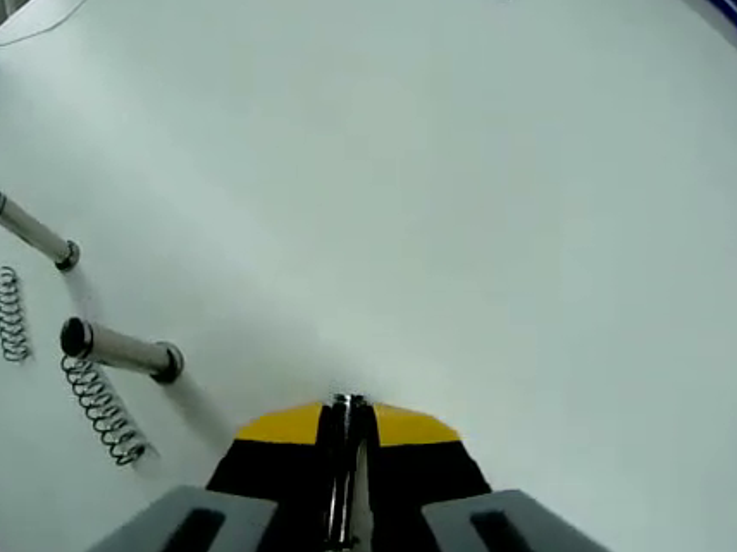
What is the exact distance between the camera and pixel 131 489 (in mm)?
109

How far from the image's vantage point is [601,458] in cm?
12.3

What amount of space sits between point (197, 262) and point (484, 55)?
0.691ft

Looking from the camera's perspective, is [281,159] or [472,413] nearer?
[472,413]

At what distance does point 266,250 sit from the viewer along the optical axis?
0.15 m

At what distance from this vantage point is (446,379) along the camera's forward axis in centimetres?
13.3

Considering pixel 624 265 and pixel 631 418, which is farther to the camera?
pixel 624 265

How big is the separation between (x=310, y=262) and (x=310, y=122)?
0.248 ft

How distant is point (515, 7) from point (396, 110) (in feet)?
0.61

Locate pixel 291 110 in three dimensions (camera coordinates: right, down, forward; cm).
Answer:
(-4.0, -8.5, 17.2)

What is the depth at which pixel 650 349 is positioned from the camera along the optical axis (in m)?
0.14

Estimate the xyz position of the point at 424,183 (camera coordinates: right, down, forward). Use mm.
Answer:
(26, -42, 161)

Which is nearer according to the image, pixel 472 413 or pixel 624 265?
pixel 472 413

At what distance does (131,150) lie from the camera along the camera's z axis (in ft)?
0.53

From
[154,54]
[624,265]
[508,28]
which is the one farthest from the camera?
[508,28]

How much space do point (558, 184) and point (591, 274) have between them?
4.9 cm

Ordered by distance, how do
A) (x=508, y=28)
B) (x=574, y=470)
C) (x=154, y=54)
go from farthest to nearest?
(x=508, y=28) > (x=154, y=54) > (x=574, y=470)

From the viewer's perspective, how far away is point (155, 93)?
0.18 m

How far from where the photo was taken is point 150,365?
109 mm

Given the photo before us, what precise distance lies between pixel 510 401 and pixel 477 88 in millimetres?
167

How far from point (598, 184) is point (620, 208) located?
19mm

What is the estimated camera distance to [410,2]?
0.22m

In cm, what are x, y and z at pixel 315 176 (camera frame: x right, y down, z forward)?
(-2.4, -4.5, 15.9)
